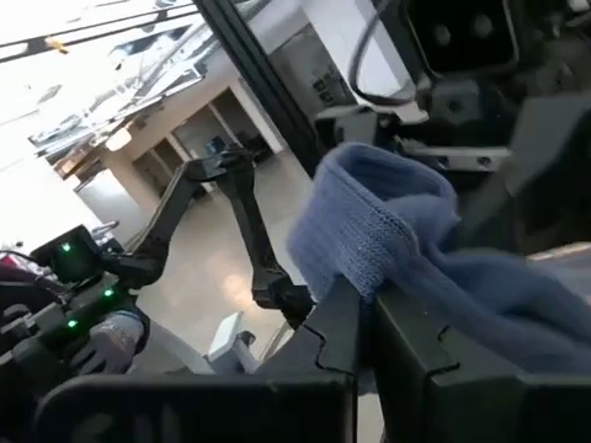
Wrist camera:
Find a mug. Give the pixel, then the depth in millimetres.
There isn't a mug in this view.
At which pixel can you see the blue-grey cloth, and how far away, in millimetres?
(387,266), 97 millimeters
